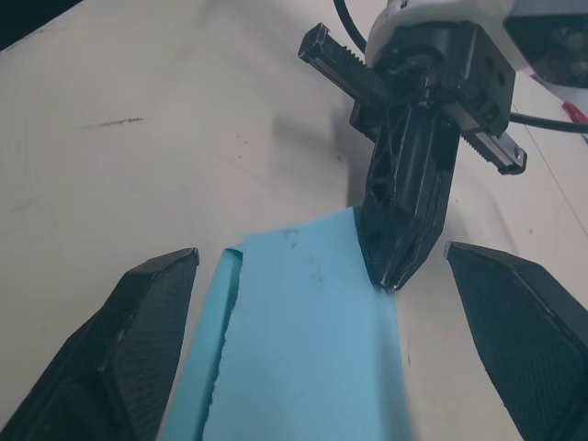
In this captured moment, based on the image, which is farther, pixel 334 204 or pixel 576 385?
pixel 334 204

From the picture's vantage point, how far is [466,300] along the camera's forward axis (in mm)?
92

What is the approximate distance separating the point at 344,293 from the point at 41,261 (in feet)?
0.32

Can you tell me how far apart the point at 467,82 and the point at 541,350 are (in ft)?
0.32

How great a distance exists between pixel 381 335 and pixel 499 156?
0.327ft

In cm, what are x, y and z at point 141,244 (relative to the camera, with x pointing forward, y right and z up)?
(11.0, -4.7, -0.8)

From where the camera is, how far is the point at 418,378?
5.30 inches

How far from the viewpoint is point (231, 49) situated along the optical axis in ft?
0.61

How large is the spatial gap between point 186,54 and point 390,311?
14.7 centimetres

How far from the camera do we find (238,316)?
0.11m

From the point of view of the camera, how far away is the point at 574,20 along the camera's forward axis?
0.371 feet

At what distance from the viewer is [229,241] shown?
0.12 metres

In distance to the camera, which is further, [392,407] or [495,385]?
[392,407]

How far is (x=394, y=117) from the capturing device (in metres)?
0.15

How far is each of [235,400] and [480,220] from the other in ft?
0.63

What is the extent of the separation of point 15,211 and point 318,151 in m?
0.12

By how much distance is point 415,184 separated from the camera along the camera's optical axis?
13.6 cm

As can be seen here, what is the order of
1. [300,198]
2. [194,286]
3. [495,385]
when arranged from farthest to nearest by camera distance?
1. [300,198]
2. [194,286]
3. [495,385]

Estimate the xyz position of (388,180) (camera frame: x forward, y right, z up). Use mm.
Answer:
(139, 37, 15)

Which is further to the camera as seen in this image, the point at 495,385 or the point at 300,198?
the point at 300,198

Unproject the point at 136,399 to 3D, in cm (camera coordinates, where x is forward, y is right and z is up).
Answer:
(6.4, -2.8, -3.2)

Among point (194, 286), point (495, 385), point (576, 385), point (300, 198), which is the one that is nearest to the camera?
point (576, 385)

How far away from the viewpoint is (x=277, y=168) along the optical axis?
15.7 centimetres
